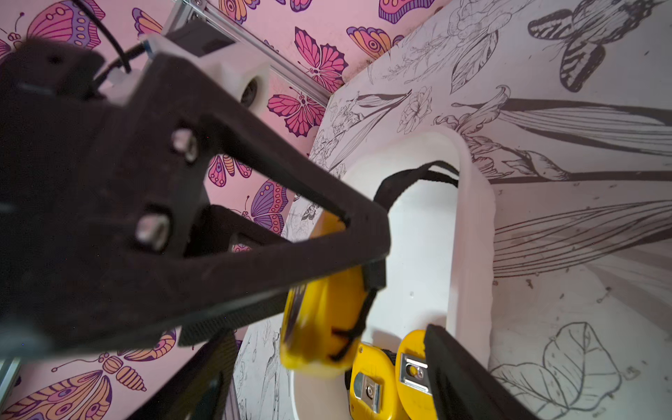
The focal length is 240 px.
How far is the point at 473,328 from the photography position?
0.148m

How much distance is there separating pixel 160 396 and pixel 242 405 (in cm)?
51.4

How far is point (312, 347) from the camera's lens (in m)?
0.086

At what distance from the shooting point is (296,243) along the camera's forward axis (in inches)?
2.55

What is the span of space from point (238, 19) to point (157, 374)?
2.685ft

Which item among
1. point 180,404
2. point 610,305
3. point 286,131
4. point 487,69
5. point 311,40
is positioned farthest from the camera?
point 286,131

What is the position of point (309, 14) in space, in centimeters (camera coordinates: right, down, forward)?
(-5.7, -38.7, 49.4)

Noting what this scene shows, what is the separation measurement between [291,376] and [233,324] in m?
0.160

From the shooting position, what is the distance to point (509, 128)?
20.9cm

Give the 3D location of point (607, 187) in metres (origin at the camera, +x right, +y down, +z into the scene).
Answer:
(0.164, -0.013, 0.147)

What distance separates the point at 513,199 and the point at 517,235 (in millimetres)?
28

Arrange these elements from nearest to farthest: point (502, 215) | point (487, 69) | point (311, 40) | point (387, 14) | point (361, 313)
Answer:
point (361, 313)
point (502, 215)
point (487, 69)
point (387, 14)
point (311, 40)

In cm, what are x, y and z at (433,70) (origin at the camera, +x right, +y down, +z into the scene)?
(13.3, -17.6, 32.2)

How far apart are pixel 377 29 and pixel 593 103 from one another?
41.8 cm

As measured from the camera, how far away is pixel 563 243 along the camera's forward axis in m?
0.155

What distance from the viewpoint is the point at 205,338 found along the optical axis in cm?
10.4

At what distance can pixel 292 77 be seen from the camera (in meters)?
0.661

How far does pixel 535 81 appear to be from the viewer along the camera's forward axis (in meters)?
0.204

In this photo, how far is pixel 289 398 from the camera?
339mm

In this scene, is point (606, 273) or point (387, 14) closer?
point (606, 273)

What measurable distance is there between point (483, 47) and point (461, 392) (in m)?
0.317

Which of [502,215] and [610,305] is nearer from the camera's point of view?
[610,305]

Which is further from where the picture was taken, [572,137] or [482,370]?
[572,137]
